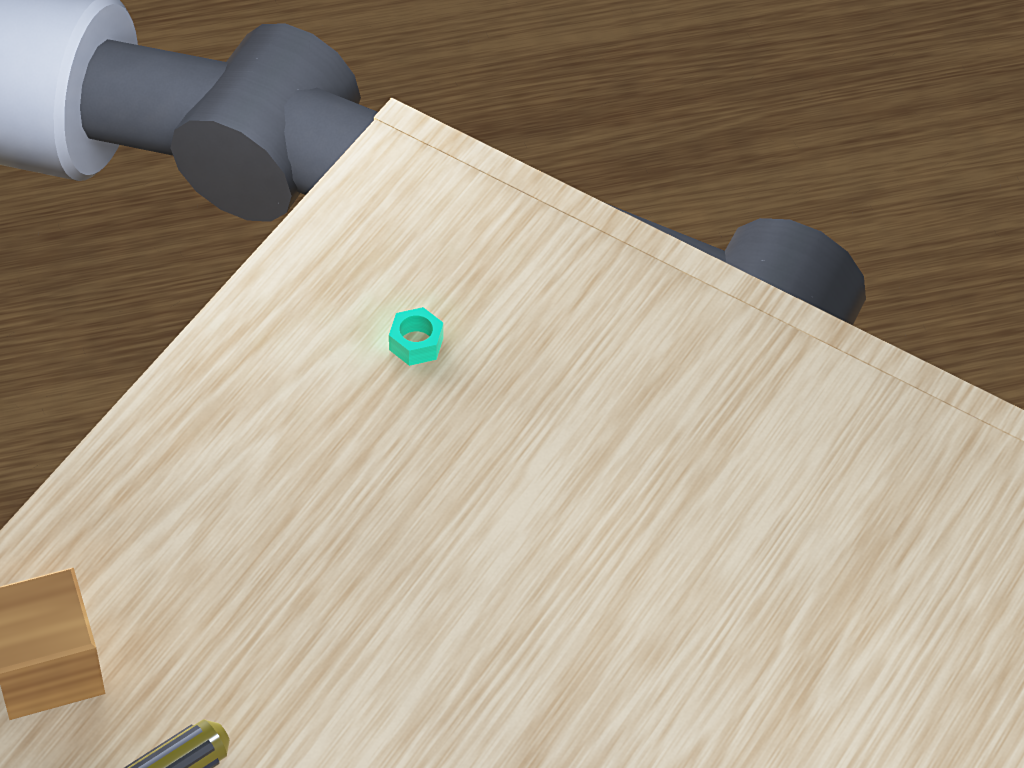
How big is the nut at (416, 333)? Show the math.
Physical span ≈ 1.5 cm
Edges: (416, 308), (416, 363)
Apparent span = 363 - 308 = 55 px
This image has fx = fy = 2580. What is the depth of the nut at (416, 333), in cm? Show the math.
Depth = focal length * physical span / apparent span = 2580 * 1.5 / 55 = 70.4 cm
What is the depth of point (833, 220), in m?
2.71
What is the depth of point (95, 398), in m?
2.54
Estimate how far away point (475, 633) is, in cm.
62.3
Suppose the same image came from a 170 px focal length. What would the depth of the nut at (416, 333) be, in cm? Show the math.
Depth = focal length * physical span / apparent span = 170 * 1.5 / 55 = 4.6 cm
